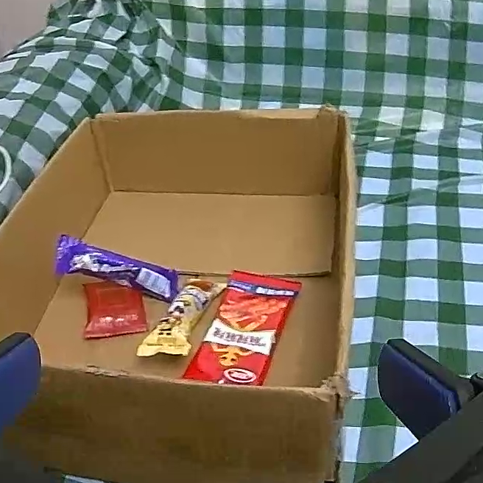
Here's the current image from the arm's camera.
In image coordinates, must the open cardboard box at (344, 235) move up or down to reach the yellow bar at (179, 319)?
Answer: down
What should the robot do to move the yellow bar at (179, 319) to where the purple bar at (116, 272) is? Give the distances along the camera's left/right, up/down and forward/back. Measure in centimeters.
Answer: 5.8 centimeters left, 3.0 centimeters up, 5.8 centimeters forward
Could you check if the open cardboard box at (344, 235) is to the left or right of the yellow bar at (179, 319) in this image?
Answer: right
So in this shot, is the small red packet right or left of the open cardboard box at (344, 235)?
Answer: left
